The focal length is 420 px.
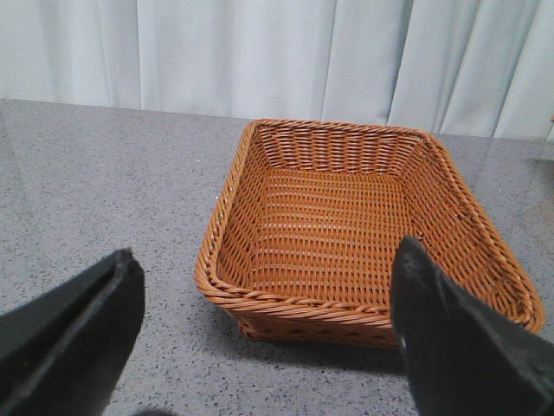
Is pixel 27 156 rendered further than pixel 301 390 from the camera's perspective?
Yes

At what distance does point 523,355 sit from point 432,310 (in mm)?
22

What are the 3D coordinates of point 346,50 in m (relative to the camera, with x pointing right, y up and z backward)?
(0.110, 0.220, -0.681)

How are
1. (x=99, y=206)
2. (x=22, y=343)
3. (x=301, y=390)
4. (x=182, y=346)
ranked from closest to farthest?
(x=22, y=343) < (x=301, y=390) < (x=182, y=346) < (x=99, y=206)

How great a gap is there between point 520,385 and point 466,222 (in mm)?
355

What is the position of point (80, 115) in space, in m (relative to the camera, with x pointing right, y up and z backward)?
(-0.329, 0.122, -0.716)

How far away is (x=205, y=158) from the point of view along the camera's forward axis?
60.6cm

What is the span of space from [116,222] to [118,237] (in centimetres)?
2.9

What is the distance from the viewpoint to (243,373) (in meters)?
0.304

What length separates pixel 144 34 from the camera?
0.683 metres

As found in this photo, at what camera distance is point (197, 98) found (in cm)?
74.2

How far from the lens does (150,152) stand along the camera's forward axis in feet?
1.999

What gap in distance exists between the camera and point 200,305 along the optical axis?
35.9 centimetres

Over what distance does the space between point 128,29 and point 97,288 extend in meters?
0.683

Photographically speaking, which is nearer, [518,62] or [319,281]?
[319,281]

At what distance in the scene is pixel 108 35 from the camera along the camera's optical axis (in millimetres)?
684

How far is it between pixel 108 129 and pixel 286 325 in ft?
1.624

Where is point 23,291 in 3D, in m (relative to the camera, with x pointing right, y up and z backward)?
(-0.214, -0.087, -0.361)

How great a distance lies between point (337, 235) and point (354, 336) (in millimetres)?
146

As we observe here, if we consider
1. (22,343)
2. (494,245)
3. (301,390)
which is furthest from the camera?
(494,245)

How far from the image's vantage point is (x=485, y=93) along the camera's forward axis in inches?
28.48

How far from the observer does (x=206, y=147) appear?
63.6 cm
